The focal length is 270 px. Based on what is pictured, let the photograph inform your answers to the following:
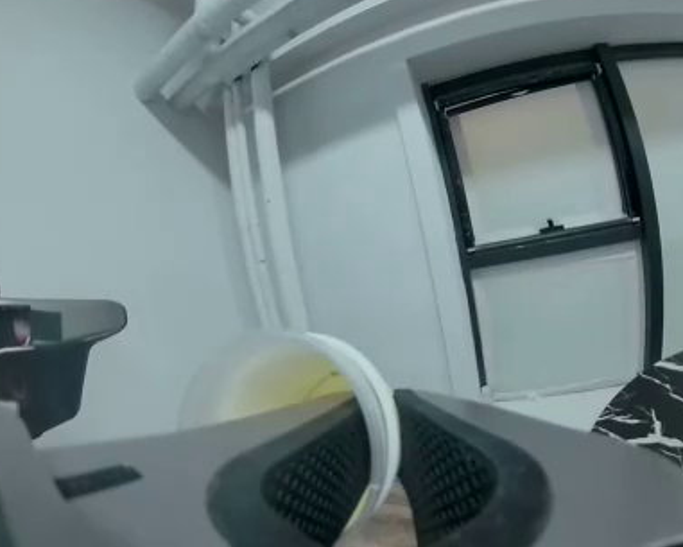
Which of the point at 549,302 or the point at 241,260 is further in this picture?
the point at 241,260

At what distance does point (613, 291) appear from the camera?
91.2 cm

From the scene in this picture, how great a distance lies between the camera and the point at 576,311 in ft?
3.35

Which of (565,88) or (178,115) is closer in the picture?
(565,88)

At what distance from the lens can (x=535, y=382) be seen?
118.1 cm

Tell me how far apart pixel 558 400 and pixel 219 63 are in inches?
91.40

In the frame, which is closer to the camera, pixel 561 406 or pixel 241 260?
pixel 561 406

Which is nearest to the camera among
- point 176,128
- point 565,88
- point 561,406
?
point 565,88

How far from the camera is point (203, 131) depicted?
1372 millimetres

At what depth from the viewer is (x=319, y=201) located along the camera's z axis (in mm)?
1240

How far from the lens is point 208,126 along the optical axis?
1.40m

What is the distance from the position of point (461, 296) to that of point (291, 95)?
49.70 inches

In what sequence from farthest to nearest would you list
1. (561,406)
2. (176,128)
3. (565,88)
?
1. (176,128)
2. (561,406)
3. (565,88)

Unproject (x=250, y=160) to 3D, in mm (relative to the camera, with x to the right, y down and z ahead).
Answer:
(-425, -503, 1171)

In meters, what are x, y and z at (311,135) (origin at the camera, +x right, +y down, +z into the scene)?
(-0.158, -0.649, 1.208)

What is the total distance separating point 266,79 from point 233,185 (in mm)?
508

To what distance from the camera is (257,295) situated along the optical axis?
121.8 centimetres

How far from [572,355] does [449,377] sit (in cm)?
70.1

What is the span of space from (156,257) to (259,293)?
494 millimetres

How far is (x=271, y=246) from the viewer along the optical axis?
113.0cm

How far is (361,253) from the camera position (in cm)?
118.1

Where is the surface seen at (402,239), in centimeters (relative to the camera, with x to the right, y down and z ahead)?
(24.7, -13.9, 107.9)

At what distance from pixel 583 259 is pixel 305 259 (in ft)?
4.41
